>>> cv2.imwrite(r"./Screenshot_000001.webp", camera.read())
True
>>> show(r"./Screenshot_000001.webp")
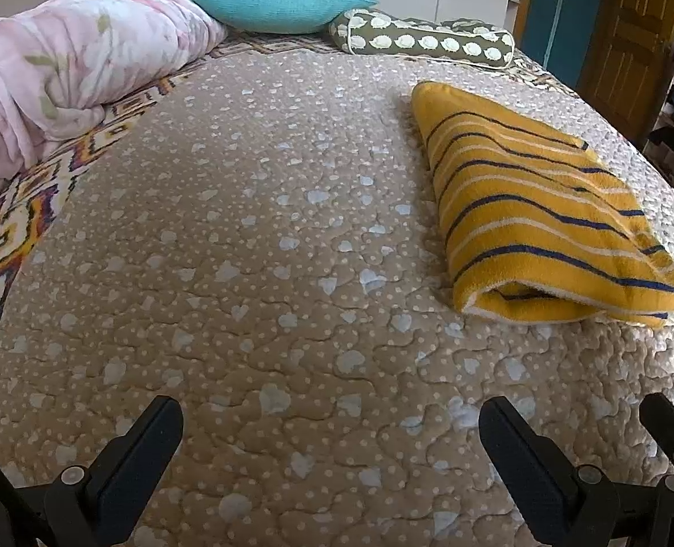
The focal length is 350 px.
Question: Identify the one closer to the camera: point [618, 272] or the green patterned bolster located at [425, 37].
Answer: Point [618, 272]

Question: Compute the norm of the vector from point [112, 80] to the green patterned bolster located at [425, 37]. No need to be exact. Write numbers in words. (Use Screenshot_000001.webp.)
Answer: Sixty-two centimetres

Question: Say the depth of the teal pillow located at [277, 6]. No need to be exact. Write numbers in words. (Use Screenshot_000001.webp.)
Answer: Sixty centimetres

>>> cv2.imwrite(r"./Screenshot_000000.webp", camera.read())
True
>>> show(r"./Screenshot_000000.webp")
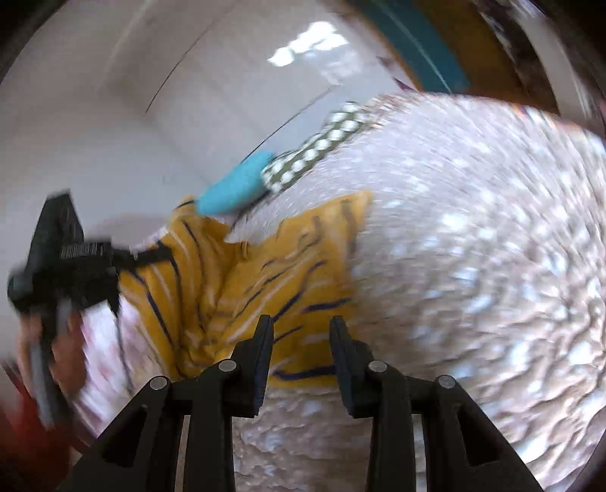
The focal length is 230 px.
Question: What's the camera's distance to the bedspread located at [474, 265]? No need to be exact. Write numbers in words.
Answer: Twelve centimetres

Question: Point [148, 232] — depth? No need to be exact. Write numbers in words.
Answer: One hundred fifty-nine centimetres

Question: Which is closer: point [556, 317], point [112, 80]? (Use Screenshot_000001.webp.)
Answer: Point [556, 317]

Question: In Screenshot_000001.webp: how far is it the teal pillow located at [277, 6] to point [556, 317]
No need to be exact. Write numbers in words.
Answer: Seventy-nine centimetres

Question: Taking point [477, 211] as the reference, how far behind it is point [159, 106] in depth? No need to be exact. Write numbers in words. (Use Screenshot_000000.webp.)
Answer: One hundred sixty-three centimetres

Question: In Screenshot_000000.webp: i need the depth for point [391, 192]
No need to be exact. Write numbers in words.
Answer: Twenty-seven centimetres

